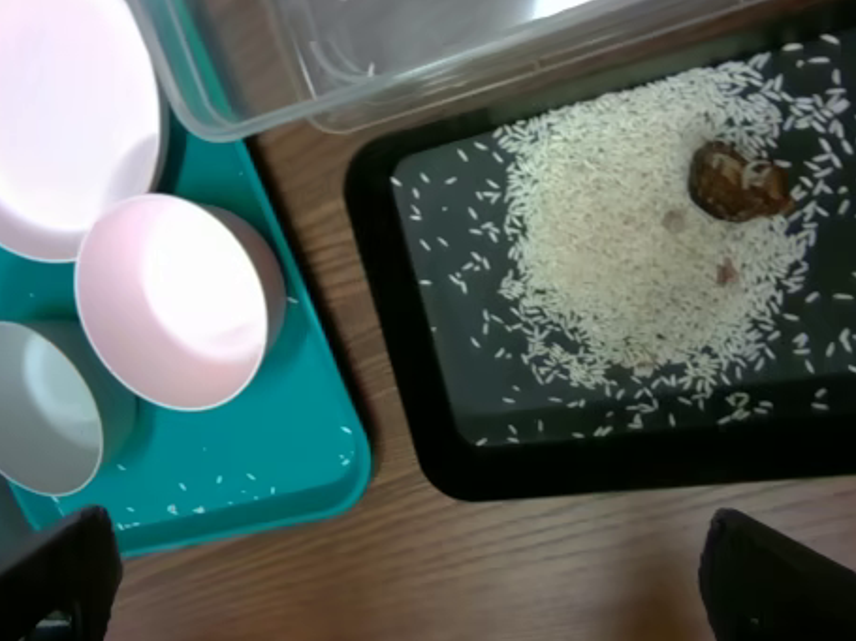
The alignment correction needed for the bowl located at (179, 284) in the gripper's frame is 136 mm to the left and 61 mm down.
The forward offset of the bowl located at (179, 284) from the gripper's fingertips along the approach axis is 263 mm.
